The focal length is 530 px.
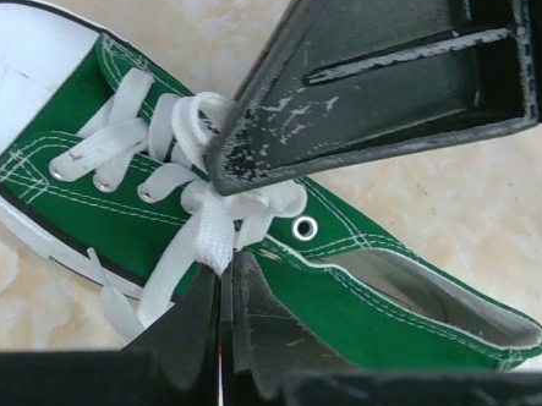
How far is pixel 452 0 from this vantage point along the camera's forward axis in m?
0.133

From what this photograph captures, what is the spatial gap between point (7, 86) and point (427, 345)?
18.6 centimetres

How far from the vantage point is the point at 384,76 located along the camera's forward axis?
137mm

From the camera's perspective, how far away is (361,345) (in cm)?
21.3

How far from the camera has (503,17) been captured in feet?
0.412

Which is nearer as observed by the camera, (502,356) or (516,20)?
(516,20)

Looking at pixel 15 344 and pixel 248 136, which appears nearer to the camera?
pixel 248 136

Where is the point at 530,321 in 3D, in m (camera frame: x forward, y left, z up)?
(0.198, -0.093, -0.043)

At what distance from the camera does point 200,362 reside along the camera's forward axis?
0.077 metres

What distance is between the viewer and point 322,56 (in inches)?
5.25

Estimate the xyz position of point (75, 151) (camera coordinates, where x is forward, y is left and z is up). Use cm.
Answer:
(17.7, 6.8, 1.8)

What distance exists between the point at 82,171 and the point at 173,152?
0.033 meters

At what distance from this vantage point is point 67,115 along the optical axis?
0.193 meters

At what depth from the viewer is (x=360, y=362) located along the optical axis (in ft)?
0.703

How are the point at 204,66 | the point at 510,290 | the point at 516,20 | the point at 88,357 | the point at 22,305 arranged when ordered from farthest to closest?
the point at 510,290 > the point at 204,66 > the point at 22,305 > the point at 516,20 > the point at 88,357

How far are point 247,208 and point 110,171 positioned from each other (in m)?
0.058

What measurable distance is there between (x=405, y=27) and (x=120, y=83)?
10.7cm
